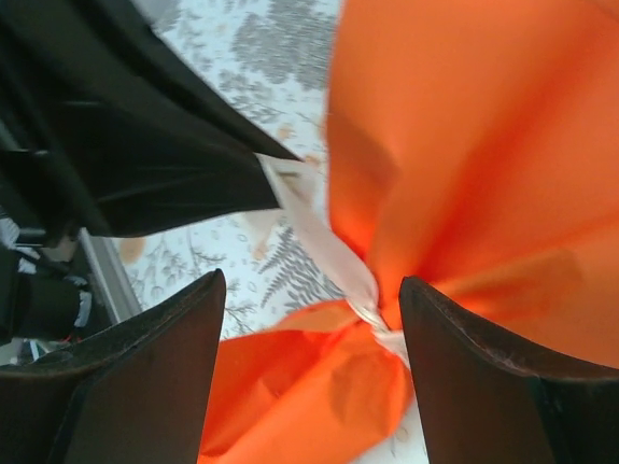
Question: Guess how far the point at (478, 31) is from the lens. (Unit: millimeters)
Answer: 209 millimeters

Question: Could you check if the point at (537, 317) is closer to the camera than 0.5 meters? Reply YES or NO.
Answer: YES

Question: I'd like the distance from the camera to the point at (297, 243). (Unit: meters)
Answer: 0.340 meters

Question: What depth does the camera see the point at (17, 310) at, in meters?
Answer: 0.375 meters

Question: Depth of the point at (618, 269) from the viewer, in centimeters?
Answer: 22.2 centimeters

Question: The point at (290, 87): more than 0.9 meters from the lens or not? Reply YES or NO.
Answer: NO

